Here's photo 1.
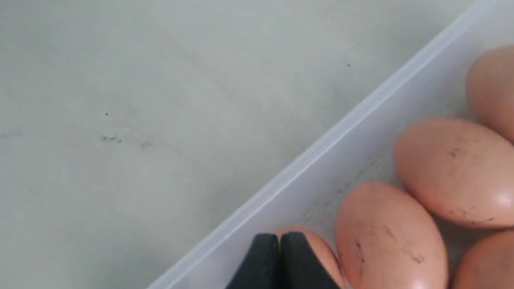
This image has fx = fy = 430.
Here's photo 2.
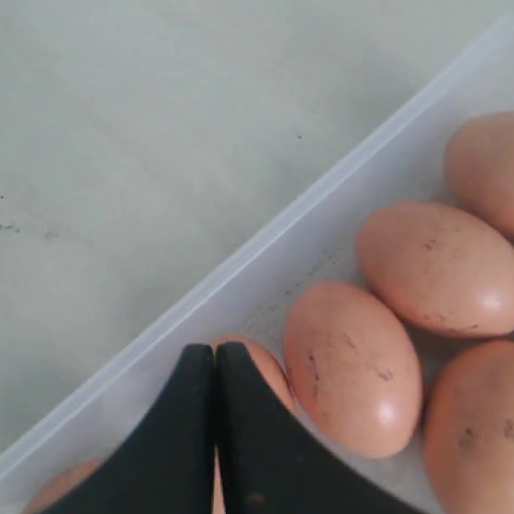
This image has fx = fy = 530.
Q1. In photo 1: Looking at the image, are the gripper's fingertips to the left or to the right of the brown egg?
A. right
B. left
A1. B

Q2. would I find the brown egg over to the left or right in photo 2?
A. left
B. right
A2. B

